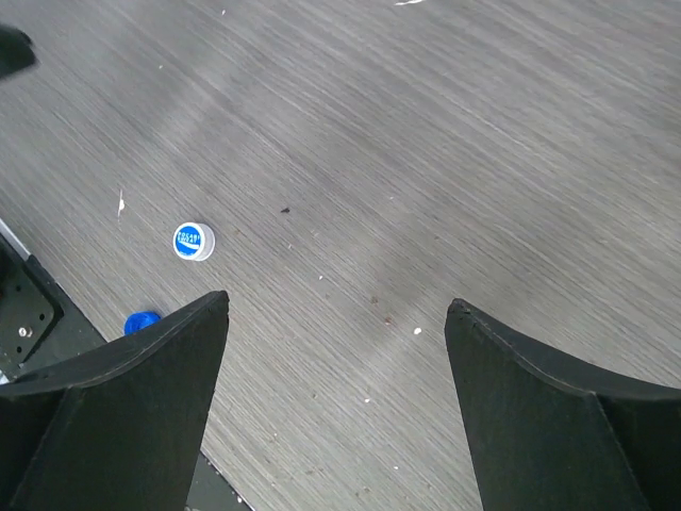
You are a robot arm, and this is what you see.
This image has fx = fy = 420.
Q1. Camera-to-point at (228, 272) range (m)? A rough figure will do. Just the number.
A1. 0.33

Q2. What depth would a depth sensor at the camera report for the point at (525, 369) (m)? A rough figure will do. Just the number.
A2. 0.08

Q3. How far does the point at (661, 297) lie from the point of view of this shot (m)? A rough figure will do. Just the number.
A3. 0.25

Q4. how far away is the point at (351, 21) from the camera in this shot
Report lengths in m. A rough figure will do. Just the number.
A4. 0.32

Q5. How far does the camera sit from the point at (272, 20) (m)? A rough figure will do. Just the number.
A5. 0.33

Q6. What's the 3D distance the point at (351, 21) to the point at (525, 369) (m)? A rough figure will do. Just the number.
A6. 0.31

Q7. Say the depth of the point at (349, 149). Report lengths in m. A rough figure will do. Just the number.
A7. 0.31

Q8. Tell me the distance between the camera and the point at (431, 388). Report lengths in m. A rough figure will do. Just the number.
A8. 0.29

